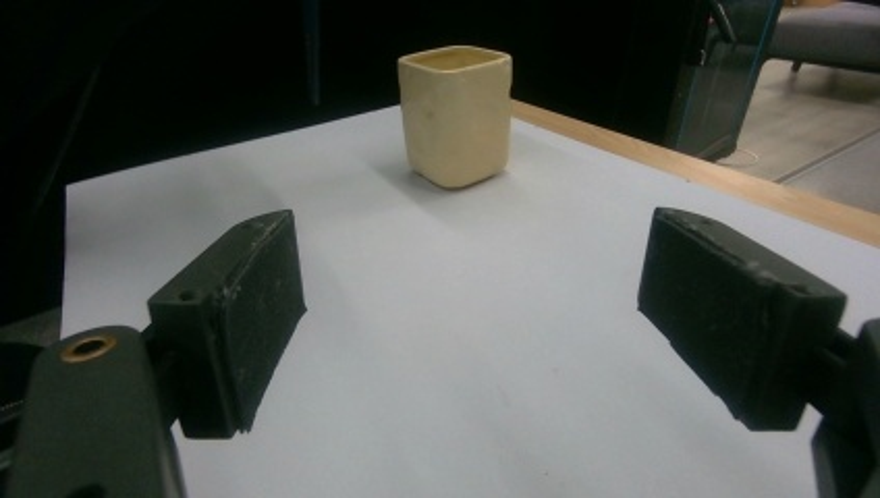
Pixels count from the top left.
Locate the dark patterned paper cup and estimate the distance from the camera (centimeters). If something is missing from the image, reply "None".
None
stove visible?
nope
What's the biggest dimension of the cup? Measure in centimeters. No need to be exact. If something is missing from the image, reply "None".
14
